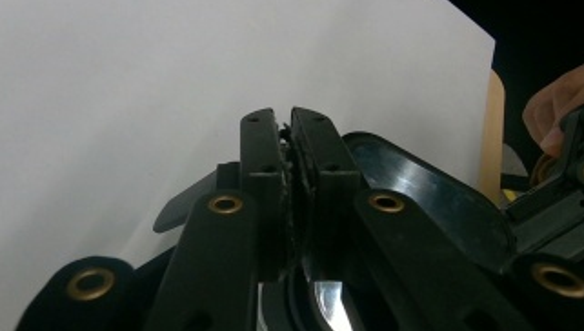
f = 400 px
Where along the depth axis is the surface at [512, 250], counting from the camera? A rough figure will do. -> 131 mm.
what's the real distance the surface at [512, 228] to the surface at [477, 177]
A rough figure will do. -> 184 mm.
Range to the surface at [477, 177]? A rough figure will do. -> 328 mm.
Range to the surface at [99, 148]? A rough figure will do. -> 175 mm.
